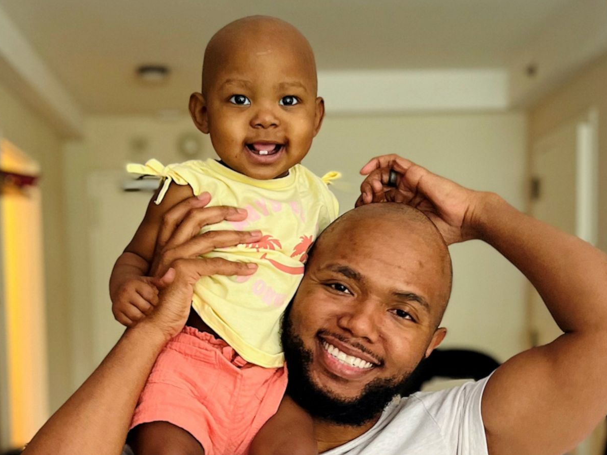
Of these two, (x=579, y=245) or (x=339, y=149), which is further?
(x=339, y=149)

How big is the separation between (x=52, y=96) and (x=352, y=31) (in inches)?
79.9

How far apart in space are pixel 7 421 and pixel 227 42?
10.4ft

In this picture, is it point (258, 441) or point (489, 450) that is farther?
point (489, 450)

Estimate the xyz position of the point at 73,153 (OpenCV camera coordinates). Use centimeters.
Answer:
(-206, -67, 530)

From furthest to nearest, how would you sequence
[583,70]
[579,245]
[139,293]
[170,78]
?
[170,78] > [583,70] > [579,245] > [139,293]

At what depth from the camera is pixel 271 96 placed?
3.44ft

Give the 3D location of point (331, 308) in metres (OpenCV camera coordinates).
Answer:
(0.05, 0.15, 1.10)

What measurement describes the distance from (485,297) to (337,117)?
1.72 metres

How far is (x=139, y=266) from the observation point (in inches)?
42.5

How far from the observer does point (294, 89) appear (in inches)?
42.0

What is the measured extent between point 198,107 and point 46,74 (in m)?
3.08

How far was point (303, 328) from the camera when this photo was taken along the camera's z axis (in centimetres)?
110

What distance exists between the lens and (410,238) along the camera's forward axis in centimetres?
115

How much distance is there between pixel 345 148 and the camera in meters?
4.29

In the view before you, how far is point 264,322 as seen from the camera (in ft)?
3.47

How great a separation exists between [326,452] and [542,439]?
42cm

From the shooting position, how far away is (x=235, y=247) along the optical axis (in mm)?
1054

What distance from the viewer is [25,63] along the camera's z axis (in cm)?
322

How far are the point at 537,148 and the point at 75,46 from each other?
3.06 meters

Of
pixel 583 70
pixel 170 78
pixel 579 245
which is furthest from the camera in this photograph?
pixel 170 78

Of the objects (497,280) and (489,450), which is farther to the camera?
(497,280)

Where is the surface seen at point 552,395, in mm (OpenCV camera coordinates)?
(463, 312, 1114)
